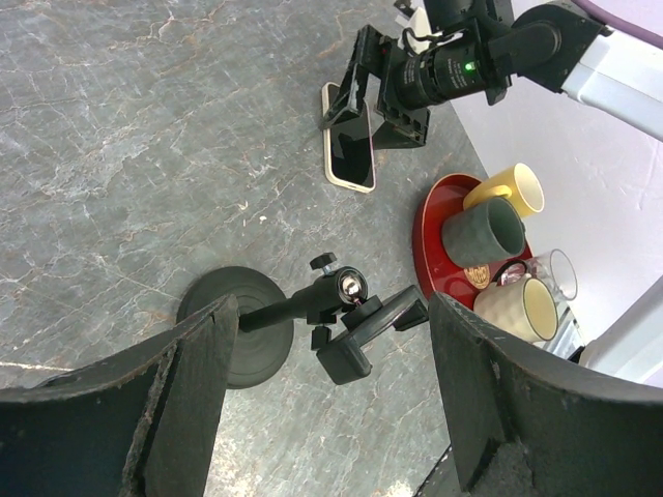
Could you tell me how far to the left or right the dark green cup is from the fingers?
Answer:
Right 20 centimeters
Along the approach axis only, how far from the fingertips to the dark green cup?
Answer:
28 centimeters
The phone stand at (337, 294): still ahead of the fingertips after they advance 2.3 centimeters in the direction they face?
Answer:
Yes
